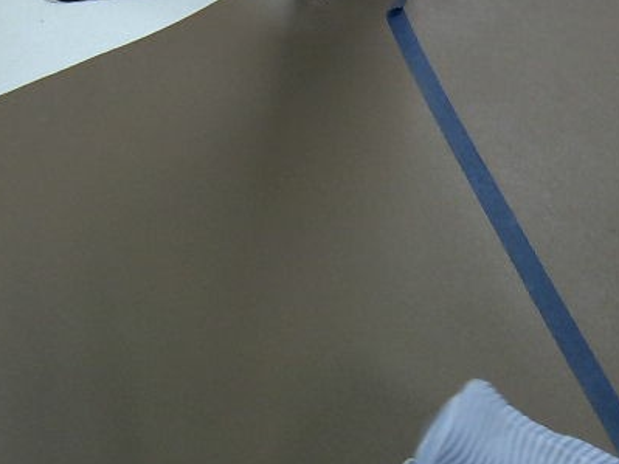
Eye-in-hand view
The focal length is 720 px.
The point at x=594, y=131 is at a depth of 0.326m.
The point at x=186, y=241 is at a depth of 0.342m.
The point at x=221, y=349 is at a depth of 0.308m.
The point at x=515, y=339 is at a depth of 0.284m.
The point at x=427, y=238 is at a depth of 0.315m.
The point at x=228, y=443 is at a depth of 0.285m.
